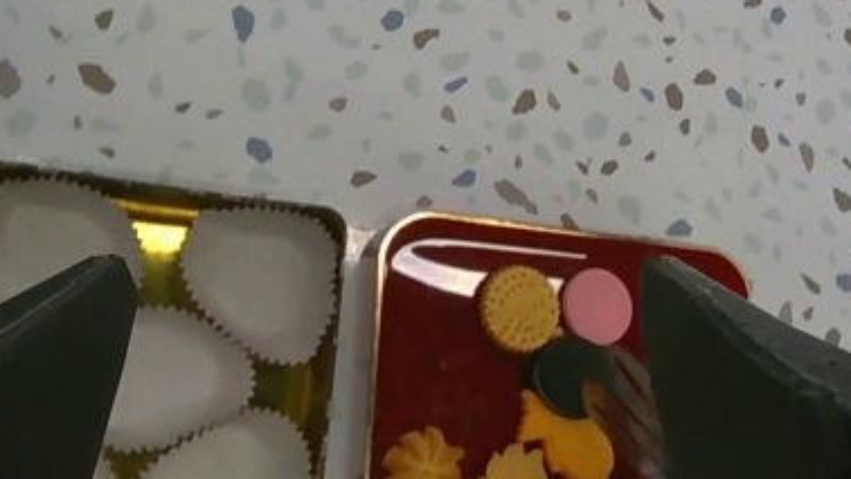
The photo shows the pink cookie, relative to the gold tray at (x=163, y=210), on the right.
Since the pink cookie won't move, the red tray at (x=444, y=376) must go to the right in the image to meet it.
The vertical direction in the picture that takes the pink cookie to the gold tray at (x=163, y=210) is up.
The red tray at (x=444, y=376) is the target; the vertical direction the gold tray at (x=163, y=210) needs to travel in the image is down.
